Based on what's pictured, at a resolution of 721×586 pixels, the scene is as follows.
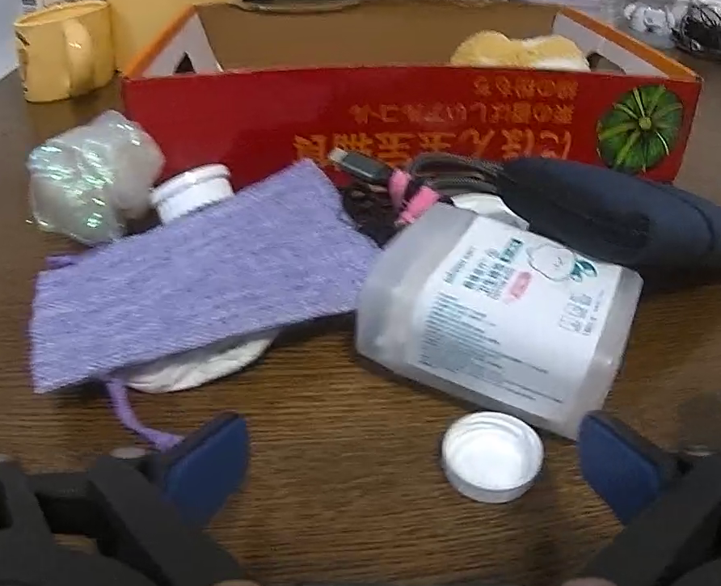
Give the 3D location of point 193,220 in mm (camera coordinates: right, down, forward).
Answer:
(-74, -32, 259)

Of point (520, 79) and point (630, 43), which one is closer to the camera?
point (520, 79)

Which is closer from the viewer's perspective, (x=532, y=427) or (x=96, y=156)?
(x=532, y=427)

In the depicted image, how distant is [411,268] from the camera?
0.621 feet

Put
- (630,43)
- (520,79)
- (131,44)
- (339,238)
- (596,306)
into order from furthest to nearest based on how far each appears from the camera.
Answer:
(131,44) > (630,43) > (520,79) > (339,238) > (596,306)

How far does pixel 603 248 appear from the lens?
194 mm

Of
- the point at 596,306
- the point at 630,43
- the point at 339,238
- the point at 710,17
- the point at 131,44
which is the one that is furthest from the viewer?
the point at 710,17

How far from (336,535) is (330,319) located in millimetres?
94

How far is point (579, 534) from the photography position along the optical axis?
0.16 meters

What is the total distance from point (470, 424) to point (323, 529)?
0.06 m

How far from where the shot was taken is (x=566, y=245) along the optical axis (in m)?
0.20

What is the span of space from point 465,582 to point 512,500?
0.03 metres

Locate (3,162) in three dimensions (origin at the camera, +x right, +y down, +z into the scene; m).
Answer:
(-0.264, -0.092, 0.380)

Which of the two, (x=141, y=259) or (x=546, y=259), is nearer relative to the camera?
(x=546, y=259)

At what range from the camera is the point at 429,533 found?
0.533 feet

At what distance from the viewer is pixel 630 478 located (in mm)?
108

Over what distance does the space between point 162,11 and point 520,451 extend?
1.640ft

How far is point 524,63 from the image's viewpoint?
1.276ft

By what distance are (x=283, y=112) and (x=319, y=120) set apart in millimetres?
19

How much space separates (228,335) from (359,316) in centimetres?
4.4

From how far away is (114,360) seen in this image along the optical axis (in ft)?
0.62

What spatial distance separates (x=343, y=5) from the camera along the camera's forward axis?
18.28 inches

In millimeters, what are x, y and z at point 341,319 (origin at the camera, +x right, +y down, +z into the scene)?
(-7, 10, 236)
